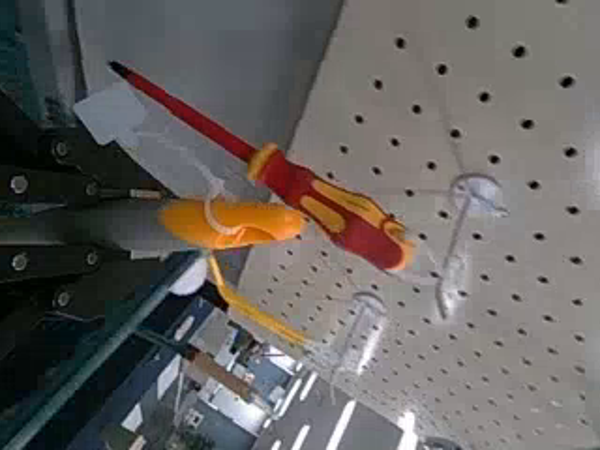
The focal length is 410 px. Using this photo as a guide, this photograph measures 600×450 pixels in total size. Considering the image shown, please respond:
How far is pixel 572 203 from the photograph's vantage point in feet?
0.778

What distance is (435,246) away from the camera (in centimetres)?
31.1

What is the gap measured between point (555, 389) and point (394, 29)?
33.4cm

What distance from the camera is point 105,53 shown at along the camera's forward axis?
0.417 meters

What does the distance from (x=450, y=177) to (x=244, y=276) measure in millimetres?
285

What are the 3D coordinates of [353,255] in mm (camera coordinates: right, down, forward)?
(49, 28, 366)

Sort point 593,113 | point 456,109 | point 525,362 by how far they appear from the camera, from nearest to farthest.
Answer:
point 593,113 < point 456,109 < point 525,362

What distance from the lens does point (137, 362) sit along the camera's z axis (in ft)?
4.651

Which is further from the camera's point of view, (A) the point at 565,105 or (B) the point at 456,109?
(B) the point at 456,109

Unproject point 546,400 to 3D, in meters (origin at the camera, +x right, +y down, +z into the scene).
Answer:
(0.231, 0.165, 0.363)

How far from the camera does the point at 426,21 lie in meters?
0.218

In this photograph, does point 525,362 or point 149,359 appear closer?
point 525,362

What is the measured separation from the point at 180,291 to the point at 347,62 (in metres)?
0.259

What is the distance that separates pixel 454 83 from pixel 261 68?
0.163 m

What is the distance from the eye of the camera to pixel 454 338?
0.372 meters

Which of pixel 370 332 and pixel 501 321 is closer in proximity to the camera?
pixel 501 321

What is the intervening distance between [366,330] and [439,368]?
8.4 cm

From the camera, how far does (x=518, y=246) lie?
274mm

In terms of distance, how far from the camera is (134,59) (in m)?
0.401

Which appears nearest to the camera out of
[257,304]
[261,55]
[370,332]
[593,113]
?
[593,113]

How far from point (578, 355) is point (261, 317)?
263 millimetres

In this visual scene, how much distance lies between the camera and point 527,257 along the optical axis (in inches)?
10.89

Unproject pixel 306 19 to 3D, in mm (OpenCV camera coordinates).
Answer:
(5, -144, 286)
